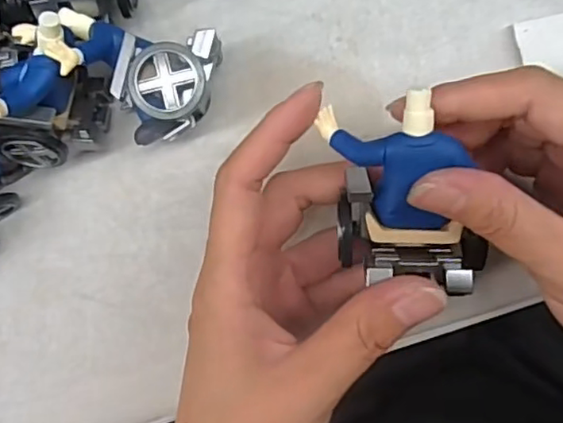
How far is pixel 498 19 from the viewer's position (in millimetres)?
246

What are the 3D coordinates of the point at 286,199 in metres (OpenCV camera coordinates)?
(0.001, -0.005, 0.217)

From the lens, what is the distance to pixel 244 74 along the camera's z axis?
0.843ft

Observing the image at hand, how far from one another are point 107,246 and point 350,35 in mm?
138

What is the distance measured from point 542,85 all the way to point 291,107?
0.074 metres

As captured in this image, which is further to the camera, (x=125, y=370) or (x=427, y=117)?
(x=125, y=370)

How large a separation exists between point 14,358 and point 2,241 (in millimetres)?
51

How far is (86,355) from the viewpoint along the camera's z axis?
0.859 ft

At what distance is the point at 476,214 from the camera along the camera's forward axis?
0.177m

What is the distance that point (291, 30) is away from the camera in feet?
0.838

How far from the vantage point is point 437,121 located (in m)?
0.184

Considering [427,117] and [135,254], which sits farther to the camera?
[135,254]

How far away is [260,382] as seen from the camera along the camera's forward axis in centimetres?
18.8

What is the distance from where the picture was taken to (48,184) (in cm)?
26.6

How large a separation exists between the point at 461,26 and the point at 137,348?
0.192m

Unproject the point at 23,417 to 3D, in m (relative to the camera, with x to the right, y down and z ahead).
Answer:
(-0.112, 0.089, 0.264)

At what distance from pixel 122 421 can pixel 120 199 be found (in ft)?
0.309

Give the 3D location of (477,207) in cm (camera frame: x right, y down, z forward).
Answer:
(5.6, -0.2, 17.6)

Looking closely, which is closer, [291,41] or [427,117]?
[427,117]

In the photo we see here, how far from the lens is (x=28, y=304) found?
0.865 feet

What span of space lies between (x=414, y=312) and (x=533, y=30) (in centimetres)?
13.2
